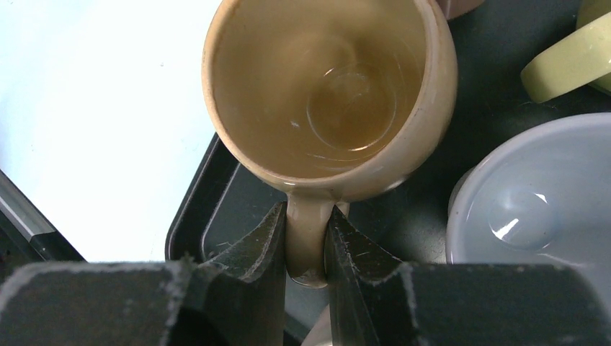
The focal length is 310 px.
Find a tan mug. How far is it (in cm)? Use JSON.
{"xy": [329, 76], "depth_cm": 15.4}
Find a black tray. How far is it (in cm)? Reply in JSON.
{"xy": [510, 29], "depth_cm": 17.9}
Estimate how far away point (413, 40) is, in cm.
11.9
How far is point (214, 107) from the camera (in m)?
0.12
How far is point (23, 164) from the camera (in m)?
0.32
